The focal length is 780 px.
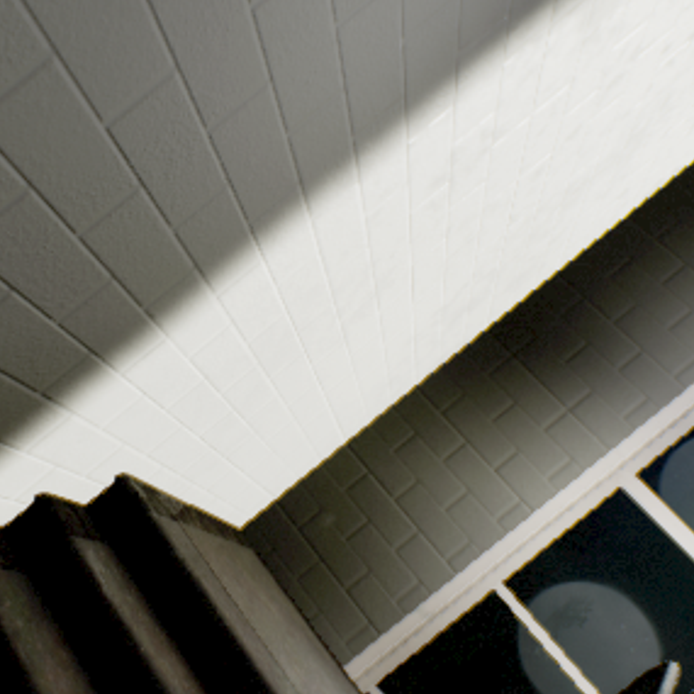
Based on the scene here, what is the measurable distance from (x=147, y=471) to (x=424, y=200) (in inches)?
52.1

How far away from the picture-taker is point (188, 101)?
4.73 ft

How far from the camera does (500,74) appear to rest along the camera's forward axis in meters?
2.27

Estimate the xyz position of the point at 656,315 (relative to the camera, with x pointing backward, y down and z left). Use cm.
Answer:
(-447, -16, -158)

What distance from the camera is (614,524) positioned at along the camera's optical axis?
4.32m

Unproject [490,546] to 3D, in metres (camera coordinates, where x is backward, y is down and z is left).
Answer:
(-4.12, 1.02, -0.69)

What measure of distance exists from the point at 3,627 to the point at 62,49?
4.61ft

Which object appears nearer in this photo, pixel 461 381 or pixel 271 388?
pixel 271 388

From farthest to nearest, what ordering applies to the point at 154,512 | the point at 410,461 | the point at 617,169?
the point at 410,461 > the point at 617,169 > the point at 154,512

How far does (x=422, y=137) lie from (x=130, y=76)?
1098 mm

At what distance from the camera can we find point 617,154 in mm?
3642

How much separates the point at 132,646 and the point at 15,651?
14.0 inches

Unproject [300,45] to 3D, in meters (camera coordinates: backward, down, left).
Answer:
(-1.56, -0.59, 0.10)

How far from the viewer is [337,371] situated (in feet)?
10.9

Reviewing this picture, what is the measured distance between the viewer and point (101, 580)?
214 cm

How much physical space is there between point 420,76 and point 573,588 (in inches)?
122

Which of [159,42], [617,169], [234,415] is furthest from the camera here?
[617,169]

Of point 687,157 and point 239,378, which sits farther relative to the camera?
point 687,157

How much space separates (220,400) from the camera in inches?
105

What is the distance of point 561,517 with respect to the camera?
170 inches

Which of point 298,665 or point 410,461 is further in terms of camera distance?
point 410,461

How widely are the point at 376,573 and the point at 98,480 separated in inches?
81.0

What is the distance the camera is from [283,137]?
1753 mm
